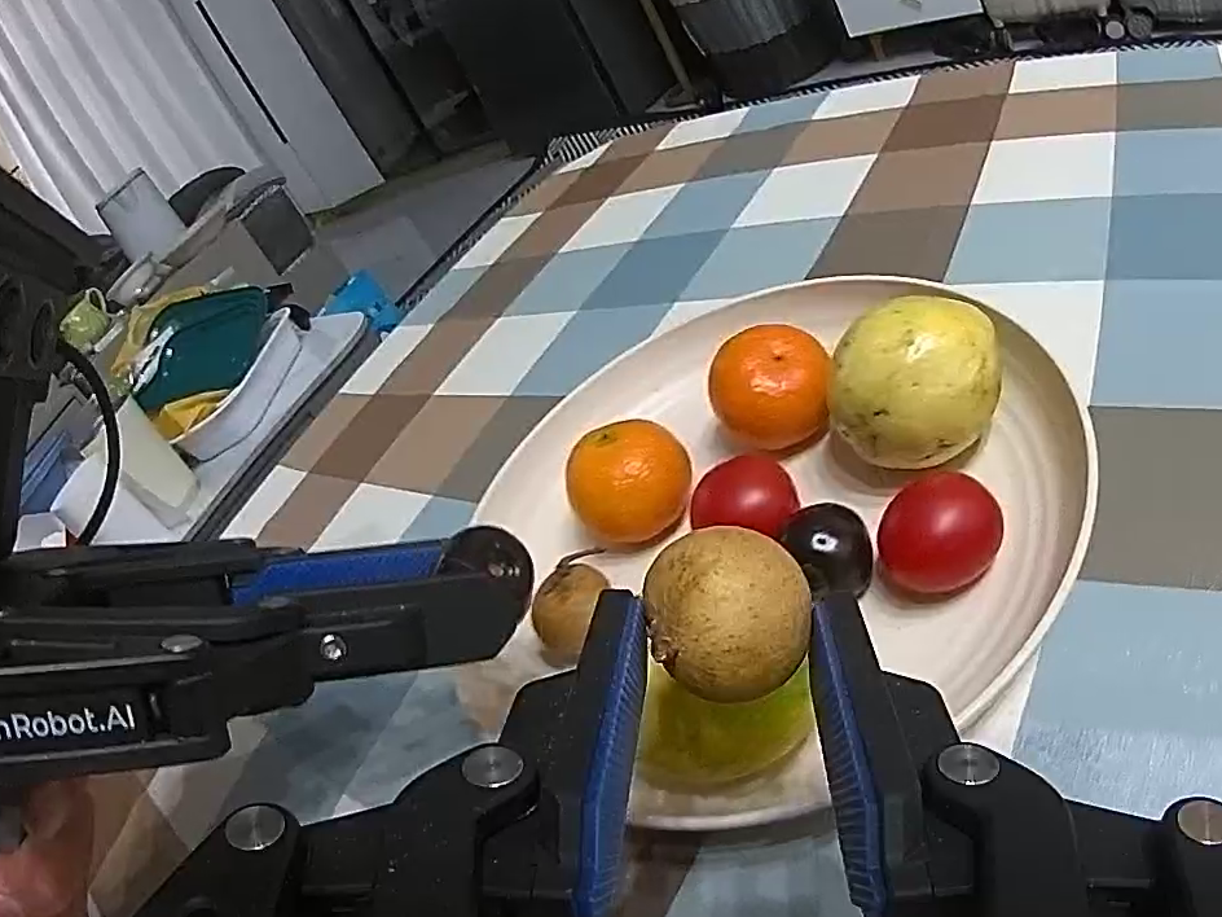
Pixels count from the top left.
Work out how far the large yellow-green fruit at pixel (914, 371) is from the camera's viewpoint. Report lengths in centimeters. About 21.6 cm from the camera.
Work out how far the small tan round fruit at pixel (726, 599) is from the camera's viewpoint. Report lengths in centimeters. About 12.2 cm from the camera.
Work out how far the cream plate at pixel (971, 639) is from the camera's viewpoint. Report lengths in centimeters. About 19.5 cm from the camera.
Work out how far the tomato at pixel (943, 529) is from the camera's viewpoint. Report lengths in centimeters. About 19.7 cm from the camera.
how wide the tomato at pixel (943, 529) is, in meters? My estimate is 0.033 m.
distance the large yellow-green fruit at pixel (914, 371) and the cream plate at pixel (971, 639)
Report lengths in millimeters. About 75 mm, straight-line.
